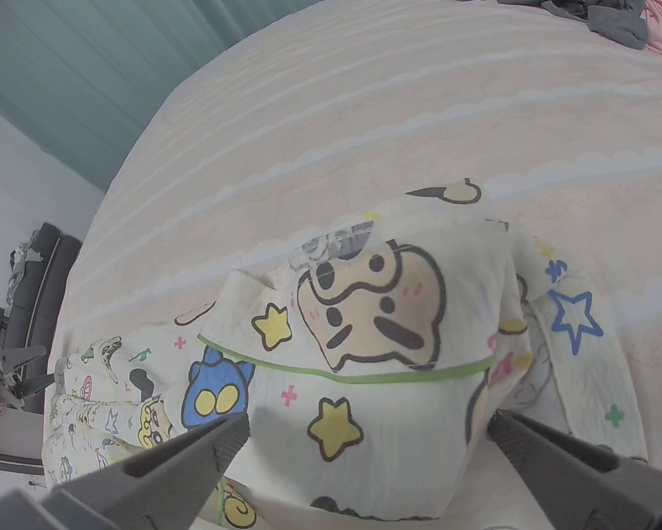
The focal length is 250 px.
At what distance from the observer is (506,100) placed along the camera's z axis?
0.449 feet

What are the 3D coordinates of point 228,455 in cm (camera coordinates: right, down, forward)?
(-3.8, 6.5, 7.3)

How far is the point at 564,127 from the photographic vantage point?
10.9cm

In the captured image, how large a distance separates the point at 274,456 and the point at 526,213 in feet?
0.503

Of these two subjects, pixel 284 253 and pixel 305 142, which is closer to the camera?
pixel 284 253

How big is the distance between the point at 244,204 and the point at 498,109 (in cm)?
19.7

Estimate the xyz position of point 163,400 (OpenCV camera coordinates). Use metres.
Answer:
(-0.090, 0.068, 0.111)

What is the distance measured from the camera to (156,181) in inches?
13.67

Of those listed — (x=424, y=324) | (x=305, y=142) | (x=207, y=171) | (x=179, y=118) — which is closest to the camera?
(x=424, y=324)

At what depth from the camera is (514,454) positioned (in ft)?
0.185

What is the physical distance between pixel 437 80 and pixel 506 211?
0.146m

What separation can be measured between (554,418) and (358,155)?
0.178 meters

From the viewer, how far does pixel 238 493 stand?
0.097 m

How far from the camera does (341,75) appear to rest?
0.800 ft

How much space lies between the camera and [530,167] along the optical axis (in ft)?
0.357

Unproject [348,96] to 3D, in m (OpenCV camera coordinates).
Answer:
(0.013, -0.155, 0.213)

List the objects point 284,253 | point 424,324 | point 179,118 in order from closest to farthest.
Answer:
point 424,324, point 284,253, point 179,118

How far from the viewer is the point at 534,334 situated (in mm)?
77

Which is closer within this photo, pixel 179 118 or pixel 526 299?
pixel 526 299

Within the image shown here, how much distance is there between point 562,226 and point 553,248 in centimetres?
1.6

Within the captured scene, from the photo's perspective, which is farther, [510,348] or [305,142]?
[305,142]

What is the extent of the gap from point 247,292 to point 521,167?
0.160 metres

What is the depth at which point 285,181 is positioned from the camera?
0.612ft
